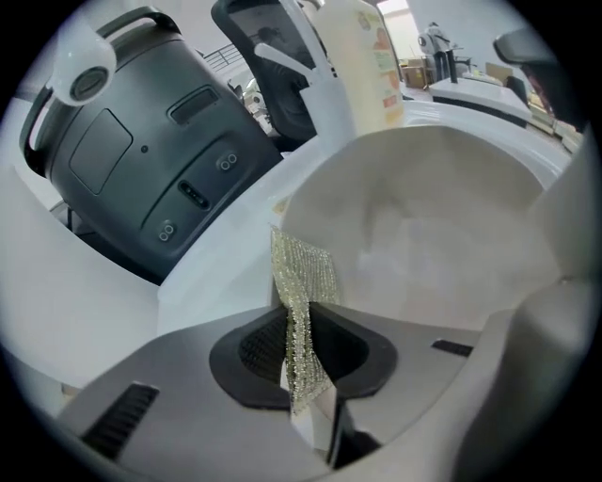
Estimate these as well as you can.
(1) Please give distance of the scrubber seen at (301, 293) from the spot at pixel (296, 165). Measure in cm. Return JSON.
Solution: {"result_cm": 19.4}
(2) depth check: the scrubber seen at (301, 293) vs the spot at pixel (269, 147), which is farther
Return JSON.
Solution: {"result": "spot at pixel (269, 147)"}
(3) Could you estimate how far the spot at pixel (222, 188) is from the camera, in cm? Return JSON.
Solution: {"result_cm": 32.5}
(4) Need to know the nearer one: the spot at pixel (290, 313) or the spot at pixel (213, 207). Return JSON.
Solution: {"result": "spot at pixel (290, 313)"}
